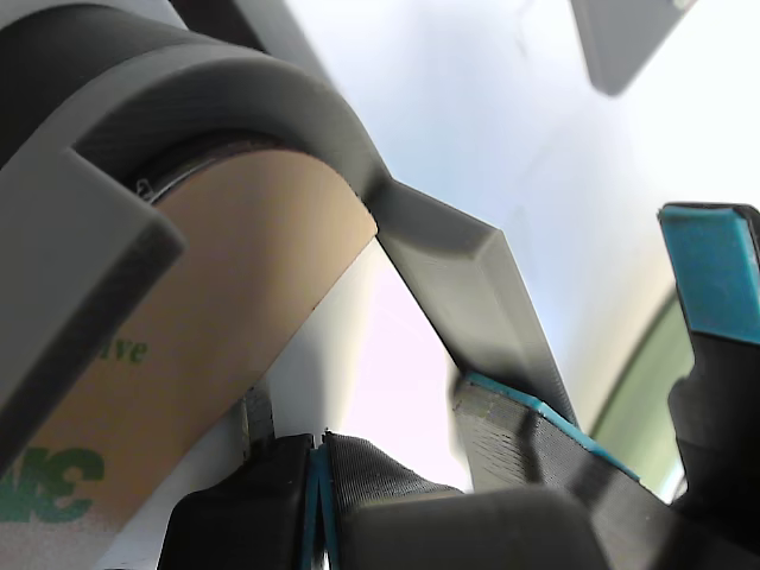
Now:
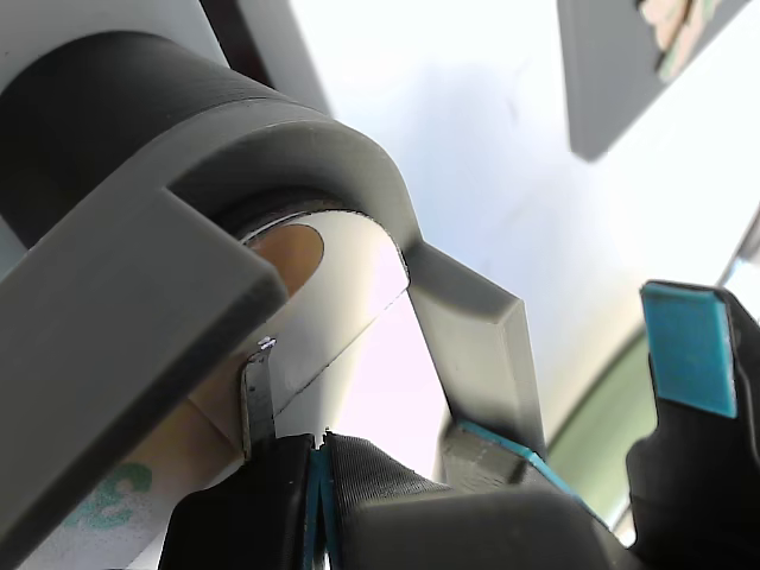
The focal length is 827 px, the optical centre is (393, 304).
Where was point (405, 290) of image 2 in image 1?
[374, 237]
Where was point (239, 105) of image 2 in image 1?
[153, 53]
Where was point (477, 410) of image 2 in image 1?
[482, 359]
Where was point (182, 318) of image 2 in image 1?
[70, 282]
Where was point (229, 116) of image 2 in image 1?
[141, 66]
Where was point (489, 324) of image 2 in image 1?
[467, 261]
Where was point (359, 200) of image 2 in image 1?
[302, 139]
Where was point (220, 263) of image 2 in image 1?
[109, 216]
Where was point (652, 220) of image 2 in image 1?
[688, 152]
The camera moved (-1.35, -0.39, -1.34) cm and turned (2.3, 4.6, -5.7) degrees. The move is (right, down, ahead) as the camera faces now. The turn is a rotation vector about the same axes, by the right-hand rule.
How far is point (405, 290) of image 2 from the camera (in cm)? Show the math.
Same point in image 1: (374, 237)
Lens distortion: small
Corrected for the turn = (374, 237) rotated by (-2.3, -4.6, 5.7) degrees = (313, 265)
Shift in x = 313 - 405 = -92 px
Pixels from centre = 313 - 393 = -80 px
Depth = (focal length * move right - pixels from centre * move ahead) / shift = (827 * (-1.35) - (-80) * (-1.34)) / (-92) = (-1116.45 - 107.2) / (-92) = -1223.65 / (-92) = 13.3 cm
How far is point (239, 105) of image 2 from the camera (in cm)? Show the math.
Same point in image 1: (153, 53)
Lens distortion: too large to triangulate
Depth ~ 10.7 cm
